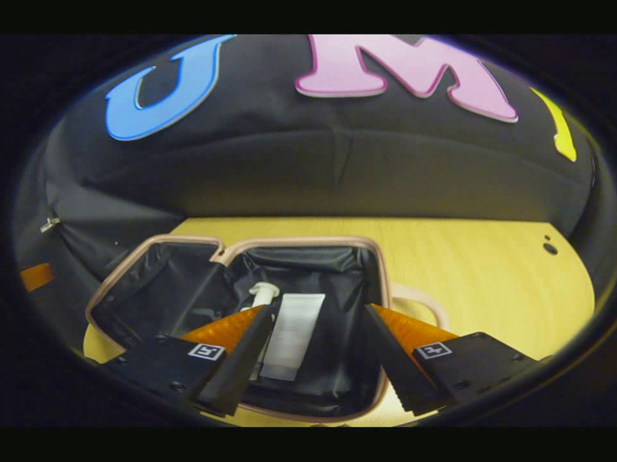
Prompt: please estimate depth for the spot at pixel (372,228)
(Unit: centimetres) Roughly is fine.
Response: That's 39cm.

Prompt: camera to the white pump bottle at (261,294) distance pls
(Unit: centimetres) Roughly is fine.
Response: 22cm or so.

Prompt: How long would a straight line from the white pump bottle at (261,294) to the suitcase at (300,242) be in centimetres? Roughly is fine.
Response: Looks like 10cm.

Prompt: Estimate how far the spot at pixel (372,228) lies from the spot at pixel (251,176) in the physical scene. (Unit: centimetres) Roughly is fine.
Response: They're about 27cm apart.

Prompt: Could you estimate how far the suitcase at (300,242) is from the camera in centimetres? Roughly is fine.
Response: 27cm, roughly.

